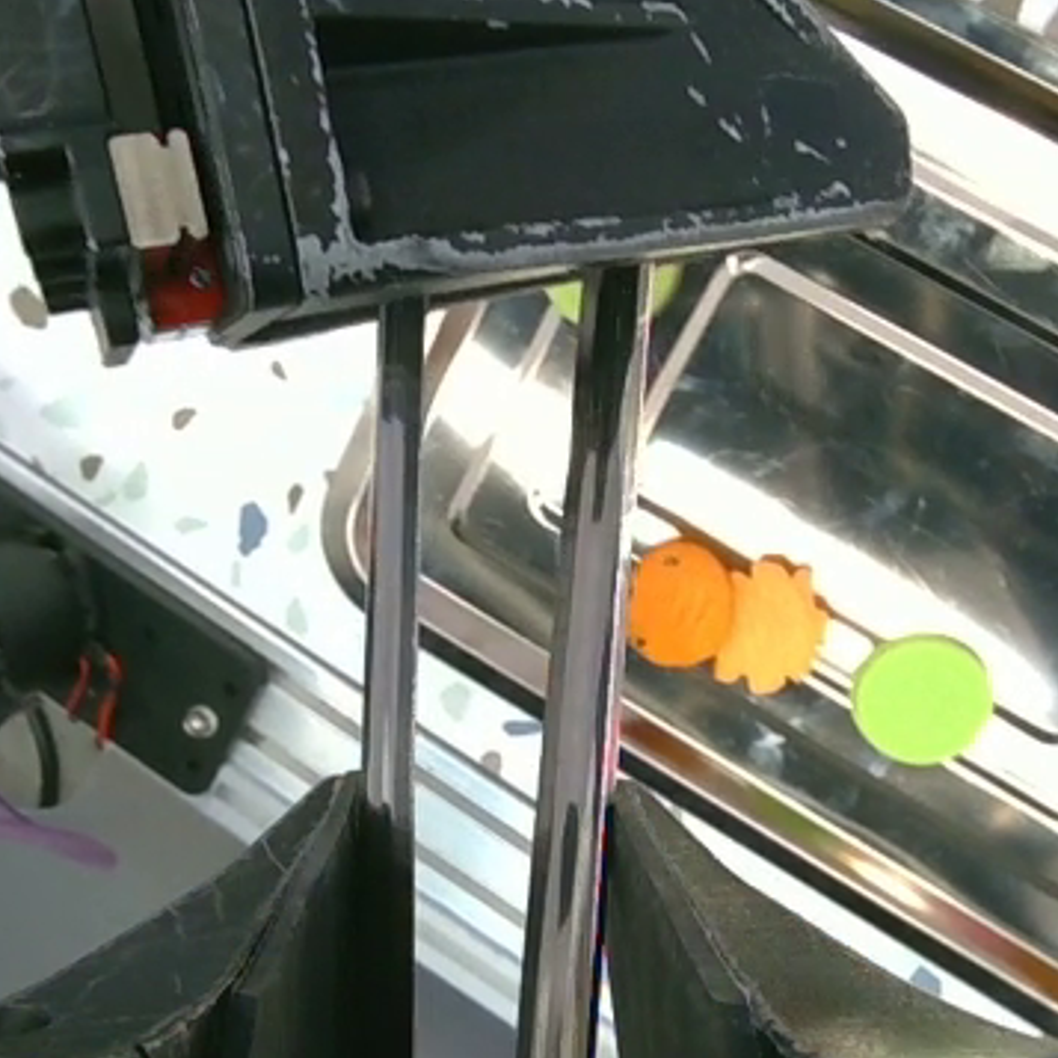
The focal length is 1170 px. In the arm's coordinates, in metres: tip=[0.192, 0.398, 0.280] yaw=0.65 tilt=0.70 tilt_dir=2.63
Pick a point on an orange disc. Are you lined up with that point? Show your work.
Orange disc: pixel (680, 591)
Where the gripper would land, going straight down: (738, 539)
Error right in the image: about -0.017 m
Error up in the image: about -0.017 m
Image right, in the arm's axes = (cos(yaw), sin(yaw)) = (cos(0.65), sin(0.65)) = (0.796, 0.605)
Image up, in the arm's axes = (-sin(yaw), cos(yaw)) = (-0.605, 0.796)
Move = error right * image right + error up * image up = -0.017 * (0.796, 0.605) + (-0.017) * (-0.605, 0.796) = (-0.003, -0.024) m
New position = tip + move = (0.192, 0.398) + (-0.003, -0.024) = (0.189, 0.374) m
Length of the move = sqrt((-0.003)^2 + (-0.024)^2) = 0.024 m
Lined up (within 0.02 m)? 0.024 >= 0.02, so no
